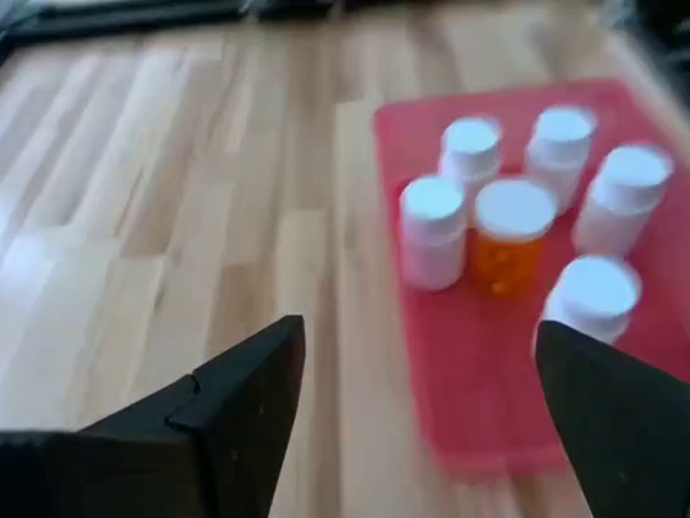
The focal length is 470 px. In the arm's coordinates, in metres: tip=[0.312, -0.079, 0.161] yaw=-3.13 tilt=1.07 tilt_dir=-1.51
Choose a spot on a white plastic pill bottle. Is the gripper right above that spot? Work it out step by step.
White plastic pill bottle: at (594, 295)
Spot straight below the gripper: (435, 515)
Error right in the picture: about 0.082 m
Error up in the picture: about 0.077 m
Picture right, in the arm's axes = (cos(yaw), sin(yaw)) = (cos(-3.13), sin(-3.13)) = (-1.000, -0.012)
Picture up, in the arm's axes = (-sin(yaw), cos(yaw)) = (0.012, -1.000)
Move = error right * picture right + error up * picture up = 0.082 * (-1.000, -0.012) + 0.077 * (0.012, -1.000) = (-0.081, -0.078) m
Goal = tip + move = (0.312, -0.079) + (-0.081, -0.078) = (0.231, -0.157) m
Distance to move = sqrt((-0.081)^2 + (-0.078)^2) = 0.112 m
Lined up (within 0.02 m)? 0.112 >= 0.02, so no
